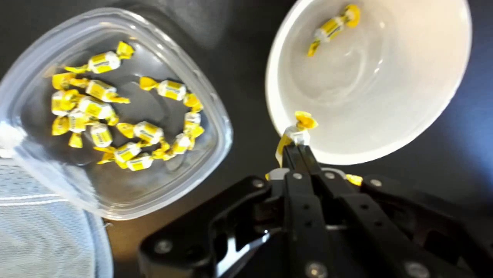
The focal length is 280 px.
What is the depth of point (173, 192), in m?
0.322
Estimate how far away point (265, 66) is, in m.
0.287
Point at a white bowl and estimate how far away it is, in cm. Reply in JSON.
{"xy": [375, 84], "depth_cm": 28.9}
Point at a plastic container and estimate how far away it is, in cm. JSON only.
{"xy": [118, 193], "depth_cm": 33.1}
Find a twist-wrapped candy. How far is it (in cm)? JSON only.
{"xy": [105, 62], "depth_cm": 25.8}
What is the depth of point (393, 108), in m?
0.271
